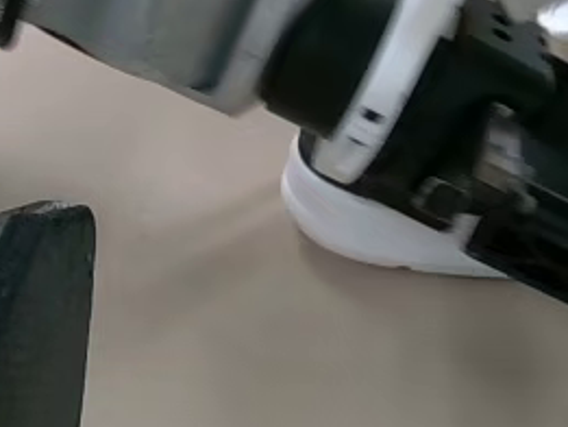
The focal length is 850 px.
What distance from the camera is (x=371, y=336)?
0.273 m

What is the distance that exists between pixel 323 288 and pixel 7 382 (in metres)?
0.221

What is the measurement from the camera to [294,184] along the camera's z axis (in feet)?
0.968

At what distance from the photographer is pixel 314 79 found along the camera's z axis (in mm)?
231

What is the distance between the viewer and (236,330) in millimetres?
270

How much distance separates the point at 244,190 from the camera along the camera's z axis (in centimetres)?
32.8

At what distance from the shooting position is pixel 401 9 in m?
0.213

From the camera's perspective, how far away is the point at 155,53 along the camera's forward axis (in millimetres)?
231

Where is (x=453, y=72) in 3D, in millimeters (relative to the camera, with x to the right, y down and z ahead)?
(45, -37, 223)

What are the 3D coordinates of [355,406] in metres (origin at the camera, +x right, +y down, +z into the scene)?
(0.020, 0.055, 0.249)

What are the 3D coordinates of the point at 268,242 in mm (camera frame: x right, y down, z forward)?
(-6, 10, 305)

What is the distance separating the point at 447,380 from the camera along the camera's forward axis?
261 mm

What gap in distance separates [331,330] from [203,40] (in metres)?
0.102

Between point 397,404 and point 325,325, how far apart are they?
36 millimetres

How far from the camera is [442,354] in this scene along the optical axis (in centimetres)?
26.9

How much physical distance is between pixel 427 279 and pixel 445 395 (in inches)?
2.04

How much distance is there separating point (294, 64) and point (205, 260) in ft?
0.296
